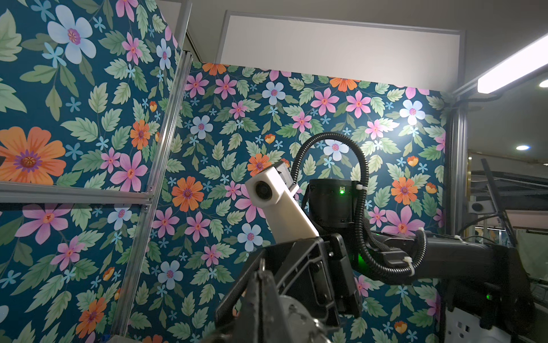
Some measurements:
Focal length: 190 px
Checking: how far is point (96,282) from my camera right now (inches)? I'd say 20.5 inches.
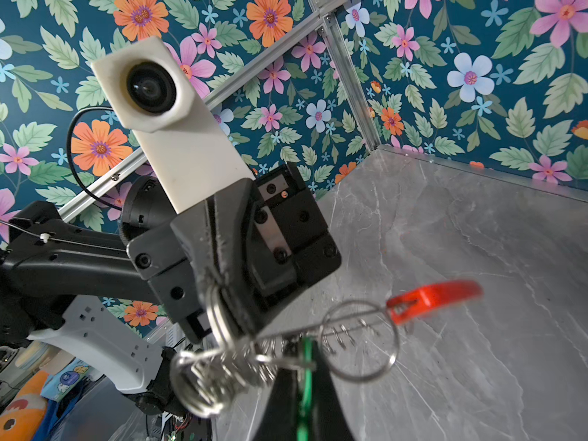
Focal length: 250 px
Checking: how far is point (495,18) from my camera right now (inches)? I'd say 14.2 inches.
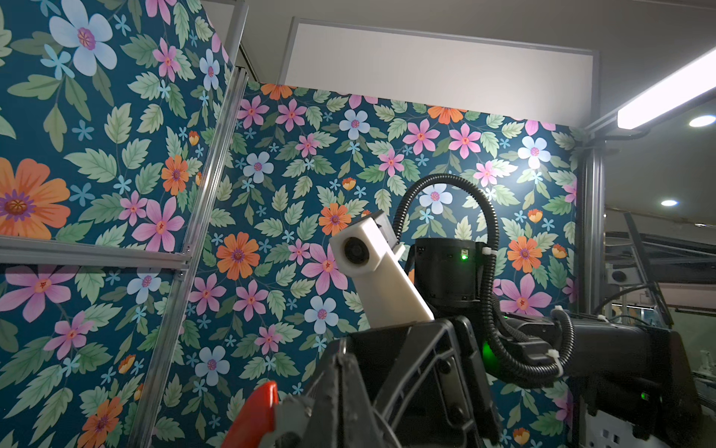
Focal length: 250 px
Checking: how far is point (209,313) from my camera right now (inches)? I'd say 25.4 inches.
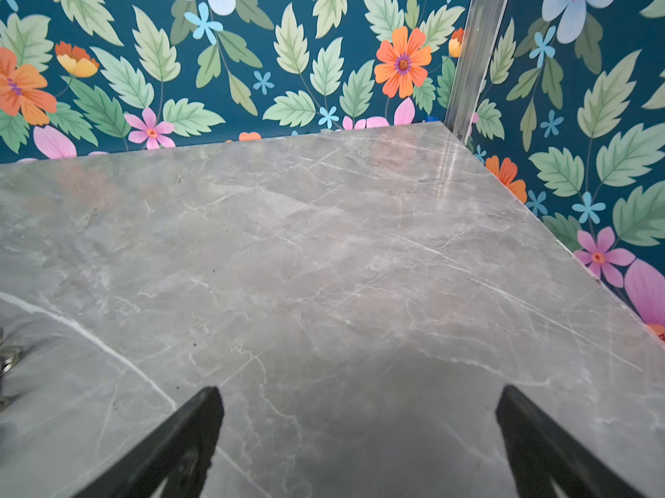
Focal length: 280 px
Checking: how far is point (385,45) from my camera right now (inches)? I'd say 14.6 inches.
